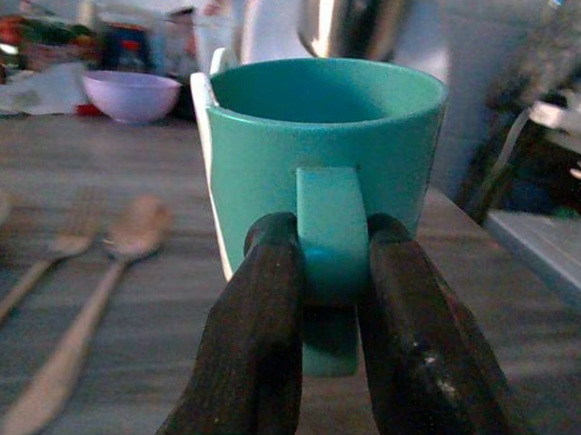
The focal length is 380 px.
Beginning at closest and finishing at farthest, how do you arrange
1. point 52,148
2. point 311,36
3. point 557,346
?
point 557,346, point 52,148, point 311,36

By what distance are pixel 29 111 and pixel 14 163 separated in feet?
0.710

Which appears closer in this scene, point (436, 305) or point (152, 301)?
point (436, 305)

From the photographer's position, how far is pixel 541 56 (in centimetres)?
59.1

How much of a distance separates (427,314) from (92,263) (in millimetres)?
243

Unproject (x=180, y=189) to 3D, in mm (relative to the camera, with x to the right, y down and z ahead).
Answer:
(-112, -29, 379)

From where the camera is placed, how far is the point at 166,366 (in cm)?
18.6

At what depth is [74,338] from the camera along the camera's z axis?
0.191 metres

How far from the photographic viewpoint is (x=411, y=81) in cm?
14.5

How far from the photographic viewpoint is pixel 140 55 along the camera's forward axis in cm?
64.3

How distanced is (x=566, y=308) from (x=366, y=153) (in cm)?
28.3

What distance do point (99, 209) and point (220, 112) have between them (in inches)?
10.15

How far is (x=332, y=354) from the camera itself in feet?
0.297

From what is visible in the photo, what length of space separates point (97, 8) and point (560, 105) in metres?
0.767

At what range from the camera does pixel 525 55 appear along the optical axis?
2.033ft

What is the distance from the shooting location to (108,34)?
0.632 meters

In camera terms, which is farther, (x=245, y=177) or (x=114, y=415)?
(x=114, y=415)

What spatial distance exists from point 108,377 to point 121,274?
0.269ft

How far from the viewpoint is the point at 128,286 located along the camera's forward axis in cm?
23.5

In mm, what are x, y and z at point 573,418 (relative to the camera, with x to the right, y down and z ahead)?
(146, 104, 197)

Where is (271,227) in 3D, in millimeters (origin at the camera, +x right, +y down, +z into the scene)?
(-5, 2, 86)

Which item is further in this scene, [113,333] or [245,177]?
[113,333]

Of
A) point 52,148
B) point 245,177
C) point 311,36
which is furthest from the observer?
point 311,36
